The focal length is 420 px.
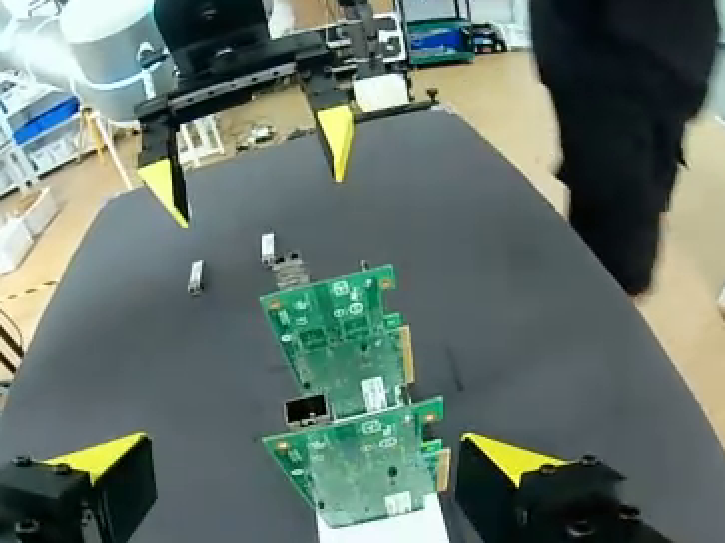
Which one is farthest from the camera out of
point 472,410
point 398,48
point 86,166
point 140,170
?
point 86,166

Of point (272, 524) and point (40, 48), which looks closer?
point (272, 524)

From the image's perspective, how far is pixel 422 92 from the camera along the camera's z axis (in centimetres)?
293.5

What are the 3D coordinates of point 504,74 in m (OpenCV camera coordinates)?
(1.190, -1.614, 3.066)

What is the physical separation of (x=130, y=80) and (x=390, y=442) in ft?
1.346

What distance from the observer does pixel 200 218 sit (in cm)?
56.8

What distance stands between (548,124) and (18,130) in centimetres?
468.8

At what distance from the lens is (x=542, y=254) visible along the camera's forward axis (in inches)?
15.77

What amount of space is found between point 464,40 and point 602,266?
3.775 metres

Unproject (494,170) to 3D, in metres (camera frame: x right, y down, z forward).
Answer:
(0.177, -0.135, 0.534)

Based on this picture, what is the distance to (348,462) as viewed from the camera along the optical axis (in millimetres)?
156

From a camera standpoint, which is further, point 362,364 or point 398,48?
point 398,48

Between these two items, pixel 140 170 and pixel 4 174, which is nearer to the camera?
pixel 140 170

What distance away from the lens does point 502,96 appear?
8.817 ft

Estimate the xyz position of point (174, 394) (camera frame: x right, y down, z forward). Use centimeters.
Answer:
(-16.6, 10.9, 33.9)

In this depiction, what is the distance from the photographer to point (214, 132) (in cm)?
282.6

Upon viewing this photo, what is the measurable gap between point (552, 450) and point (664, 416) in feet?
0.330

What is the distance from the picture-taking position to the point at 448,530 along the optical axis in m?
0.226

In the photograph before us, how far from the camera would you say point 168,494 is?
264 mm

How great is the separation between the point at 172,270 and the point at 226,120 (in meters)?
3.050

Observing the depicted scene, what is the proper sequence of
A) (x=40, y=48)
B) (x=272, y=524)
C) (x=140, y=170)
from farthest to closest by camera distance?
(x=40, y=48), (x=272, y=524), (x=140, y=170)

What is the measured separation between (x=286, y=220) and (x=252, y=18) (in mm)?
308

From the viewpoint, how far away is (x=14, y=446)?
0.989 feet
